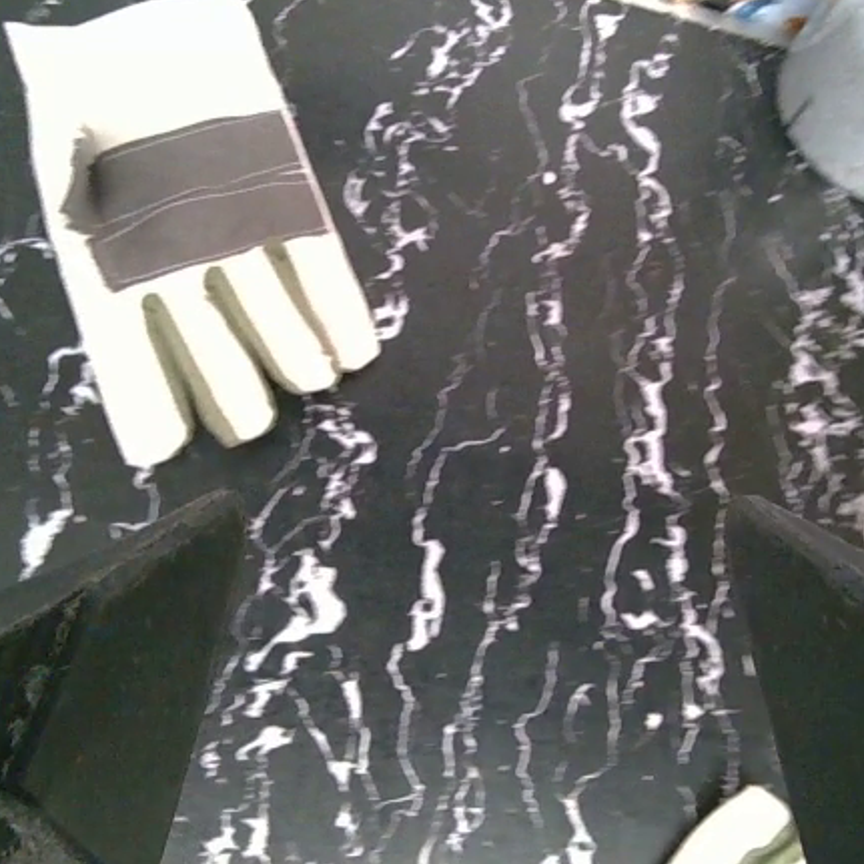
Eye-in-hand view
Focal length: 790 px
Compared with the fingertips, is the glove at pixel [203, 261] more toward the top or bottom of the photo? Top.
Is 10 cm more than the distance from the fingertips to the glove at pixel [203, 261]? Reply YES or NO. NO.
